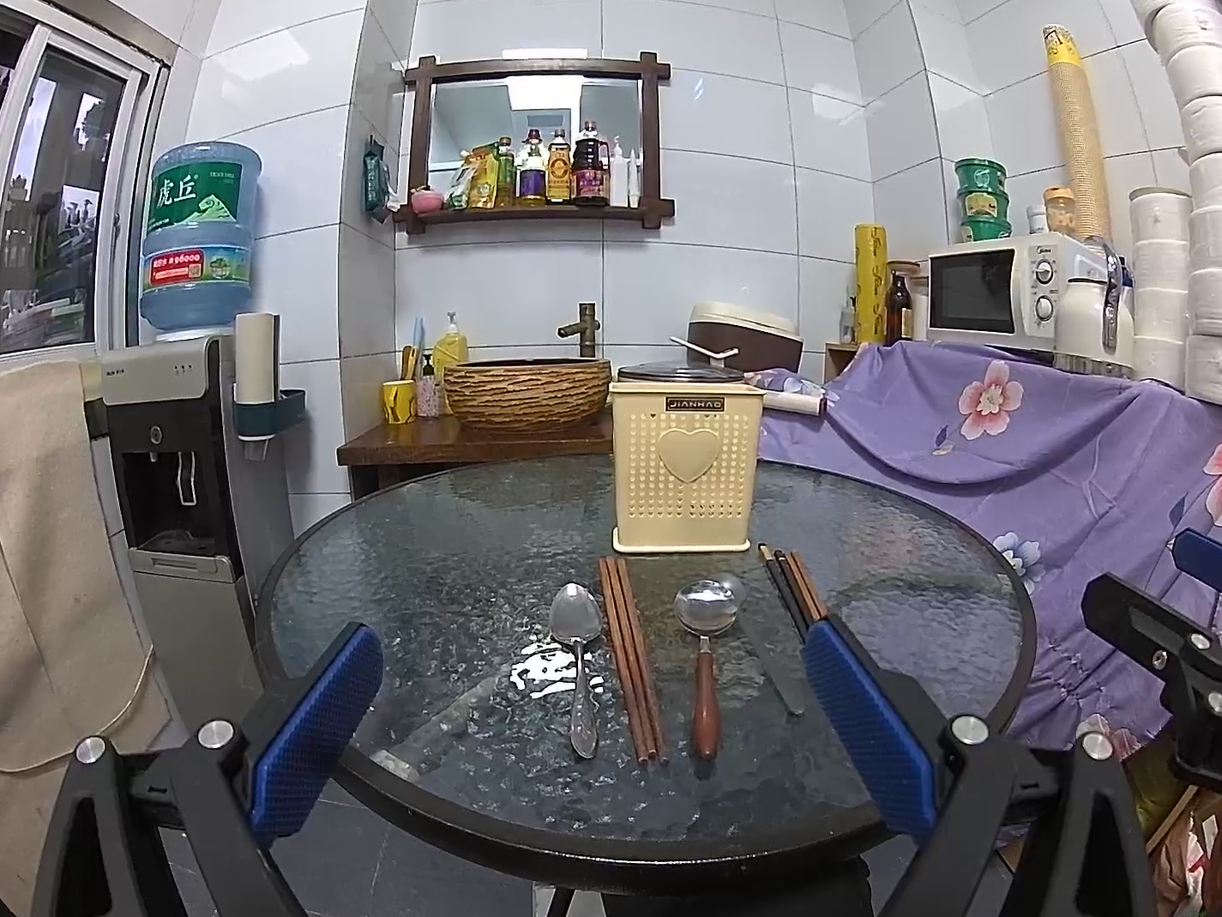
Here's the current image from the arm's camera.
the cream utensil holder @ (687, 479) measured width: 132 mm.
the purple floral cloth @ (1026, 477)/the wooden-handled spoon @ (706, 665) closer to camera: The wooden-handled spoon.
spatial distance the purple floral cloth @ (1026, 477) to the basin @ (529, 400): 947 mm.
depth at the steel spoon @ (578, 665): 322 mm.
the cream utensil holder @ (687, 479) distance to camera: 482 mm.
